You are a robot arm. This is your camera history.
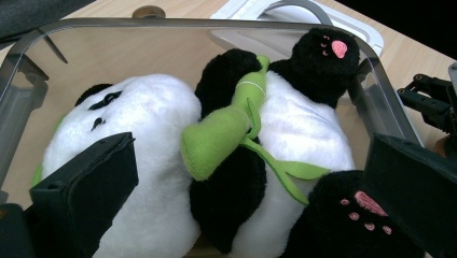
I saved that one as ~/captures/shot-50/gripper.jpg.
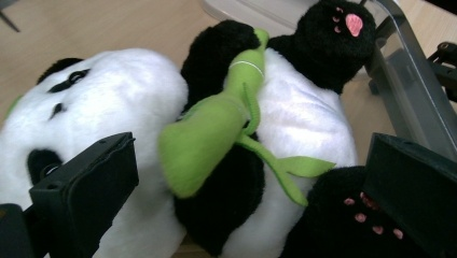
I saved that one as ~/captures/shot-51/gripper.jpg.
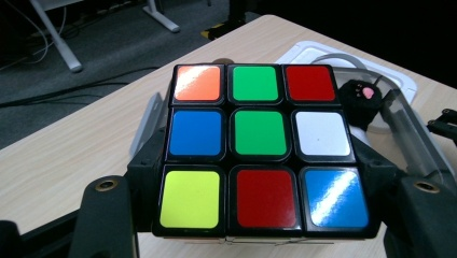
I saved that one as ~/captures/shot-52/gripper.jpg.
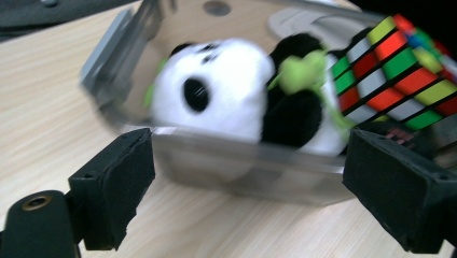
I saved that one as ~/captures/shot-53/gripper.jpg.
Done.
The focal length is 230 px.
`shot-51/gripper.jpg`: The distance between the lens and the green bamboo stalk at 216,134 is 7.9 centimeters.
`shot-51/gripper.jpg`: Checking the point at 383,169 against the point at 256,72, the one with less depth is the point at 383,169.
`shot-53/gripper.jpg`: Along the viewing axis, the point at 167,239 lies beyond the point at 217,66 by 4.1 centimeters.
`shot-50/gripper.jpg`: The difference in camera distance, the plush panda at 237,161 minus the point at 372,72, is -2.9 centimeters.
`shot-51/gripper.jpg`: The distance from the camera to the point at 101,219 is 6.9 centimeters.
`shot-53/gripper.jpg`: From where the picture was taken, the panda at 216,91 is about 16.7 centimeters away.
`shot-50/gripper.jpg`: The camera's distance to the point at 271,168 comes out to 12.4 centimeters.
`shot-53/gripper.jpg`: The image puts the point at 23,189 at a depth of 22.0 centimeters.
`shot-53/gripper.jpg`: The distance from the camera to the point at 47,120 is 26.0 centimeters.
